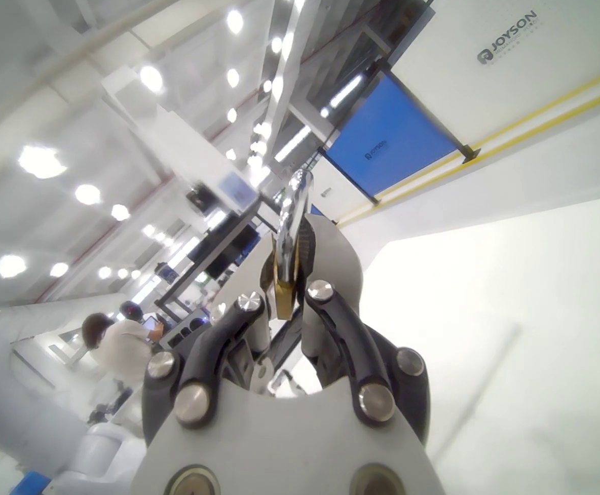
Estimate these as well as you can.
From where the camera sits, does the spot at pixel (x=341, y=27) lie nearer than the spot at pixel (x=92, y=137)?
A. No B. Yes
A. No
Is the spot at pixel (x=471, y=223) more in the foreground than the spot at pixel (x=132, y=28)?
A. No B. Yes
B. Yes
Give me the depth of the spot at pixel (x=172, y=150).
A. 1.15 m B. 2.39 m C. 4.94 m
B. 2.39 m
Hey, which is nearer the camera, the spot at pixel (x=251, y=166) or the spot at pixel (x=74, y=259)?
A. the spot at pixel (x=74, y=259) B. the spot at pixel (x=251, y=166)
A. the spot at pixel (x=74, y=259)
